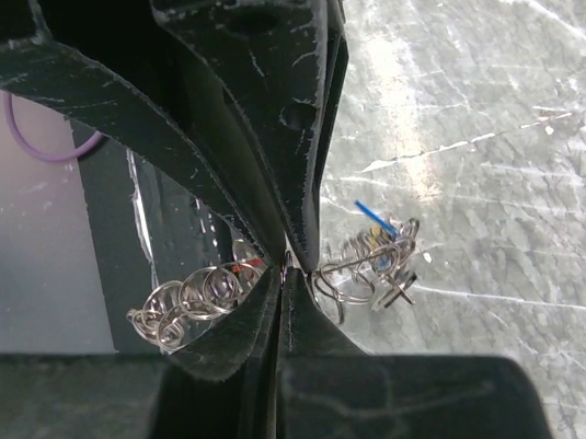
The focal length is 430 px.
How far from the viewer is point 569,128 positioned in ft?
1.124

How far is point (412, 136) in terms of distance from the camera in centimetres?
36.5

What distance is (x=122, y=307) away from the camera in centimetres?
39.1

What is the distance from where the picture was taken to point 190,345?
0.083 metres

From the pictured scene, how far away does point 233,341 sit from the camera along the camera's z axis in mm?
84

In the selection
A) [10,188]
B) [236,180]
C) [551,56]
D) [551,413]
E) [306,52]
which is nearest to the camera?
[306,52]

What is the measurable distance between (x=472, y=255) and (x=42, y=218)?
15.61 inches

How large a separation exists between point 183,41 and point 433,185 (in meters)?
0.323

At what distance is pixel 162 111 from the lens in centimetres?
8.7

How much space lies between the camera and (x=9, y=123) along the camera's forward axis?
0.437 m

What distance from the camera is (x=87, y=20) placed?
65 millimetres

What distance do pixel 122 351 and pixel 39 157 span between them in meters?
0.209

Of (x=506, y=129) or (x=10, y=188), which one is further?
(x=10, y=188)

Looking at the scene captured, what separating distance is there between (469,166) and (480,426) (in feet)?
1.163

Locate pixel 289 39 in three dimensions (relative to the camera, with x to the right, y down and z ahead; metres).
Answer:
(0.000, -0.027, 0.066)

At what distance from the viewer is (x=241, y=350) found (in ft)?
0.257

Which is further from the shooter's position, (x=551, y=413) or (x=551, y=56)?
(x=551, y=56)

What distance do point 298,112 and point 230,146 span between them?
1.04 inches

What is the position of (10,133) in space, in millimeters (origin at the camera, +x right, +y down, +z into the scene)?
(-286, -87, 436)

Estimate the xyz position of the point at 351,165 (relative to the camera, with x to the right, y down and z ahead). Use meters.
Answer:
(0.050, -0.046, 0.372)

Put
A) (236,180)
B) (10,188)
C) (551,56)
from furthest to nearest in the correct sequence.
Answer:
1. (10,188)
2. (551,56)
3. (236,180)

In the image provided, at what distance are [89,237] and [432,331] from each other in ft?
1.046

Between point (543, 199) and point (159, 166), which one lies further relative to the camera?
point (543, 199)
